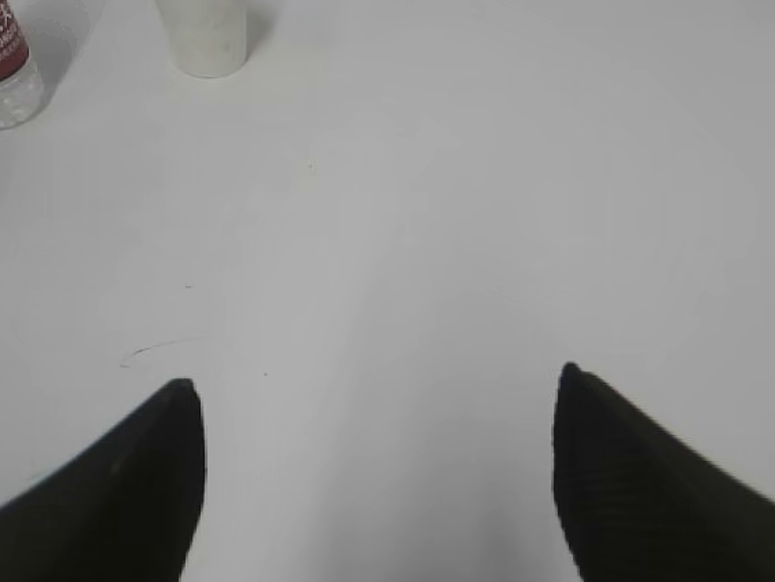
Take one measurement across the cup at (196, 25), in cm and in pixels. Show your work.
Real size: about 5.6 cm
Edge pixels: (164, 25), (246, 25)
Size in the image = 246 - 164 = 82 px
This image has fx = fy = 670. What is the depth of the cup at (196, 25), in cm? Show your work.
Depth = focal length * real size / size in the image = 670 * 5.6 / 82 = 45.8 cm
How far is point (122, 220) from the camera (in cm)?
42.2
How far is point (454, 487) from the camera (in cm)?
33.5
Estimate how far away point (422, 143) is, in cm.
48.0
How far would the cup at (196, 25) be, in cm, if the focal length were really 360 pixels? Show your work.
Depth = focal length * real size / size in the image = 360 * 5.6 / 82 = 24.6 cm
